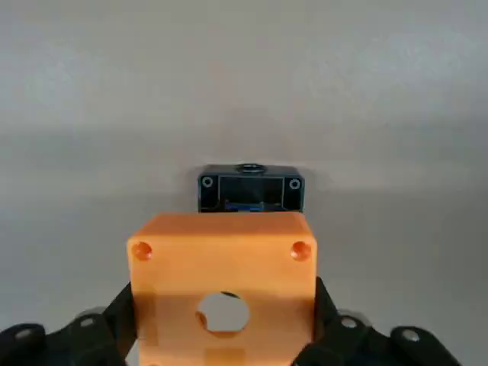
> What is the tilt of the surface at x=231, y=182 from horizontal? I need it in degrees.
3 deg
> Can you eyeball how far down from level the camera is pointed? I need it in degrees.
76 deg
